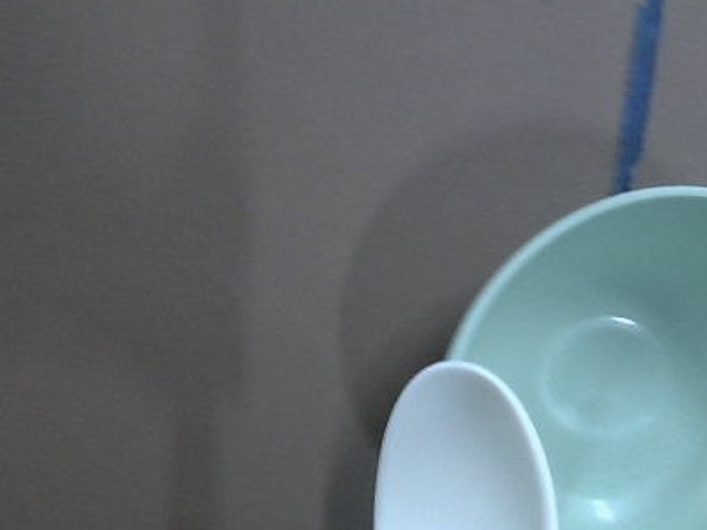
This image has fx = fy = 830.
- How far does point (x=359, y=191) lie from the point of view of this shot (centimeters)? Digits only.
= 27.7
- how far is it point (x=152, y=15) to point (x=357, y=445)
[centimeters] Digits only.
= 15.4
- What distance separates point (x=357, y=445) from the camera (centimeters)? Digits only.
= 27.7
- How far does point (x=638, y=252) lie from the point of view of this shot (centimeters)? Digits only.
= 25.4
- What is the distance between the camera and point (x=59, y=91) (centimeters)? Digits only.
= 27.1
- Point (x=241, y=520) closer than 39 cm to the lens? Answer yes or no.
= yes
